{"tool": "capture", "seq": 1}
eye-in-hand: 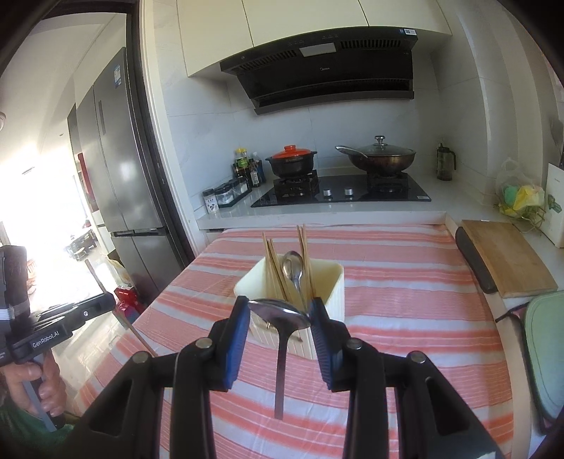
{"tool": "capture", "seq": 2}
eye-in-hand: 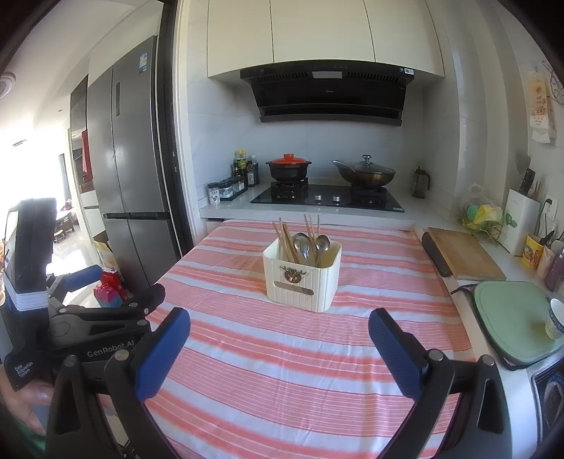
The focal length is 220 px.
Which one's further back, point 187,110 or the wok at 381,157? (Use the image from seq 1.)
point 187,110
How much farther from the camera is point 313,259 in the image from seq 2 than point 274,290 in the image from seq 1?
109 mm
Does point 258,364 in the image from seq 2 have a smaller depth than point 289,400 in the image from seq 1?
nope
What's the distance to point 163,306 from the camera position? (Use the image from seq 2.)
roughly 499 mm
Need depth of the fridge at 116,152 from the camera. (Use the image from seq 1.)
roughly 853 mm
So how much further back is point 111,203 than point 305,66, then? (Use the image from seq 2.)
roughly 389 mm
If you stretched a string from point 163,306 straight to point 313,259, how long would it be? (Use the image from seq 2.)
roughly 409 mm
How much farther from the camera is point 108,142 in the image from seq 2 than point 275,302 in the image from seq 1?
817 mm
